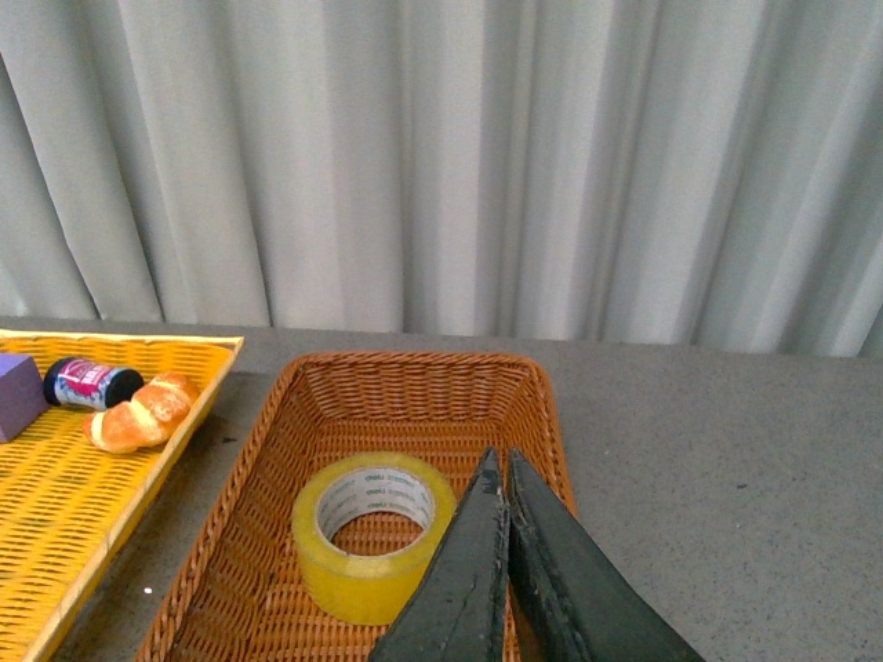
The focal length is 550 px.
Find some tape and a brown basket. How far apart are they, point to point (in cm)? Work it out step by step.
Tape: pixel (360, 589), depth ≈ 32.9 cm
Brown basket: pixel (237, 603), depth ≈ 34.5 cm
Difference across the image ≈ 8.2 cm
Depth difference = 34.5 - 32.9 = 1.6 cm
Total distance = sqrt(difference across the image^2 + depth difference^2) = sqrt(8.2^2 + 1.6^2) = 8.4 cm
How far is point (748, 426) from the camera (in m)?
0.55
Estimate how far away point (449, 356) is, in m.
0.53
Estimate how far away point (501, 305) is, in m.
0.71
